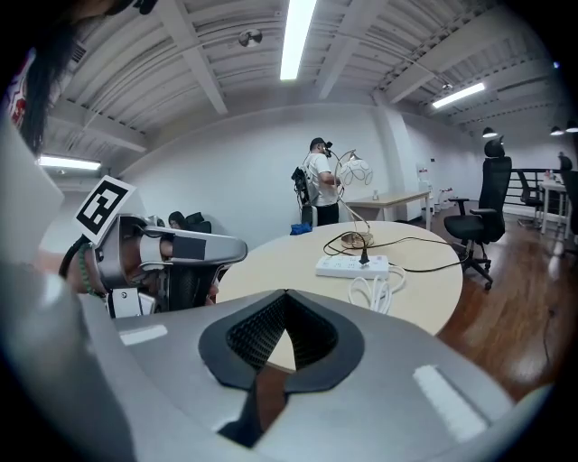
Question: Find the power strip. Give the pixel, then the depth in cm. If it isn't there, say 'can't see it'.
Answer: [352, 267], 36 centimeters

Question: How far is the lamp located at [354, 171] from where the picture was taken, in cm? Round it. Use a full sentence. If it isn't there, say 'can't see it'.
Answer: From the viewpoint of this photo, the lamp located at [354, 171] is 44 centimeters away.

